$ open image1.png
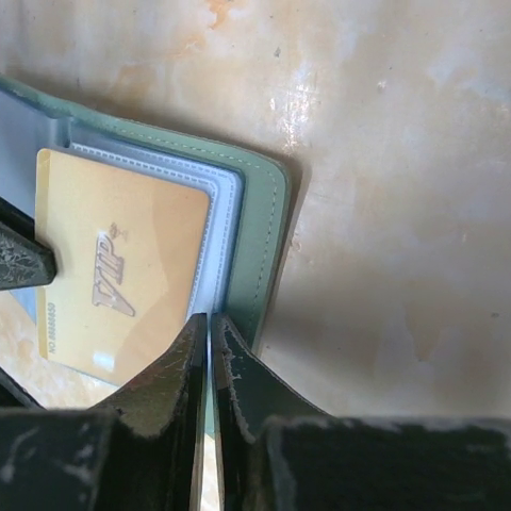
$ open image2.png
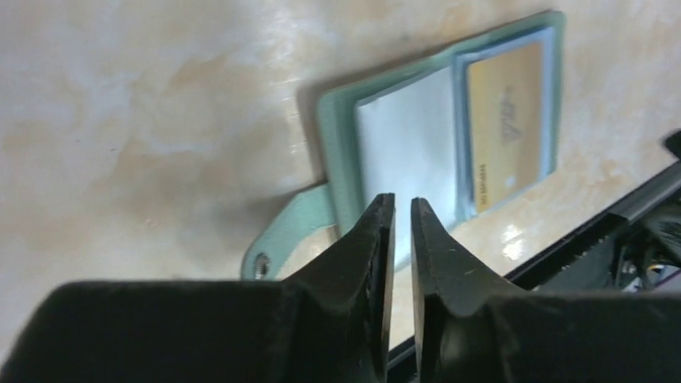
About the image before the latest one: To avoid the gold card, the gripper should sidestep right.
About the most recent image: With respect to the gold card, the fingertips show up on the left side of the frame.
